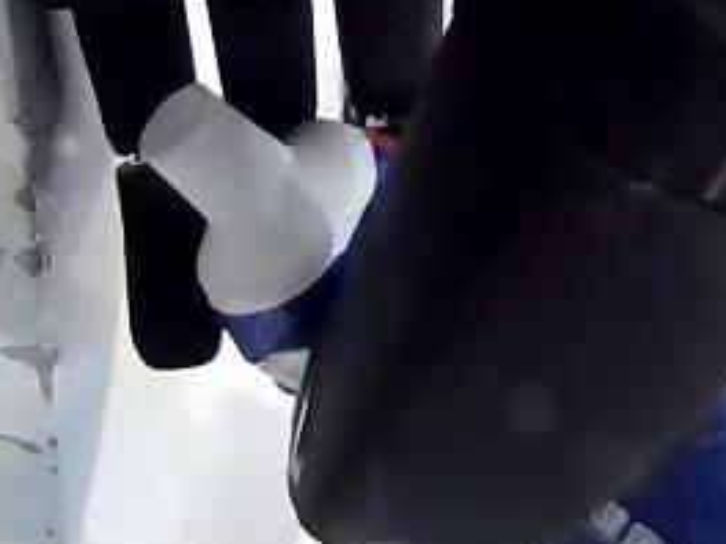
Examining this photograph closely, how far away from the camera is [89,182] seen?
0.14 meters

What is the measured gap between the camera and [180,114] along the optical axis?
0.361ft

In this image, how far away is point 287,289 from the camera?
101 mm

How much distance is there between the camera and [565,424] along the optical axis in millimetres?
57

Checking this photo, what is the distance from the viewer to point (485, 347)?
54mm

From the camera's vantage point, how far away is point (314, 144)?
0.379 ft

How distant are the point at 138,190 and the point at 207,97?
2.3cm

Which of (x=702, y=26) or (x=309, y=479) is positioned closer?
(x=702, y=26)

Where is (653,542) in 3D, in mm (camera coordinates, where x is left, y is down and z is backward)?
(-30, 28, -89)

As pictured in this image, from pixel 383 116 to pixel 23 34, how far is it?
0.179 feet

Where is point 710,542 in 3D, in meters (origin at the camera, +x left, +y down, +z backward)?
(-0.035, 0.027, -0.085)

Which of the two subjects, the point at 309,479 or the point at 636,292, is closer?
the point at 636,292

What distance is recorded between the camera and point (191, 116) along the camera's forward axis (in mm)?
109

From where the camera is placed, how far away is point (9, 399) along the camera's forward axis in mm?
139

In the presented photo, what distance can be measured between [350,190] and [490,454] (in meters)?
0.06

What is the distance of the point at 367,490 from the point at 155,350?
0.07 metres
